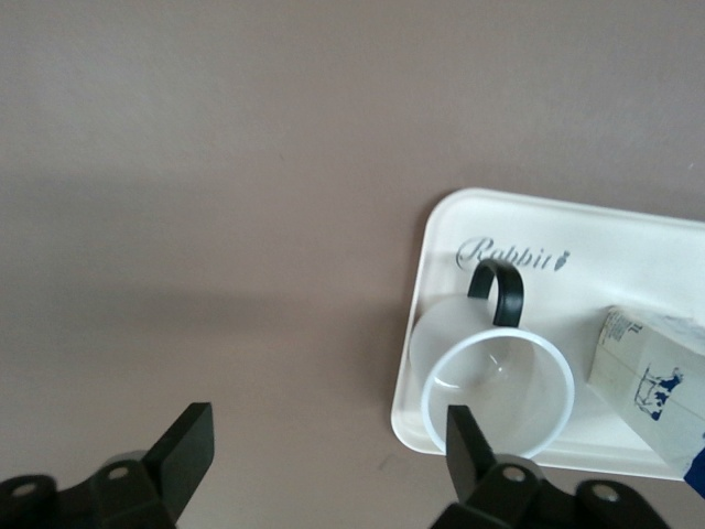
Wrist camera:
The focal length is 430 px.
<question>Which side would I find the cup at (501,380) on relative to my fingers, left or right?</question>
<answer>right</answer>
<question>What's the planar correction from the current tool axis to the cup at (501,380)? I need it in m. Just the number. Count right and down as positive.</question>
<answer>[0.126, 0.041]</answer>
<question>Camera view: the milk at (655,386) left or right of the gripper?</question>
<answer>right</answer>
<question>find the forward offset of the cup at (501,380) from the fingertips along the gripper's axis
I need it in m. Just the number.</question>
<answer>0.170</answer>
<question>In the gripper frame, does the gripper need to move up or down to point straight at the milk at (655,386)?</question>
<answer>down</answer>
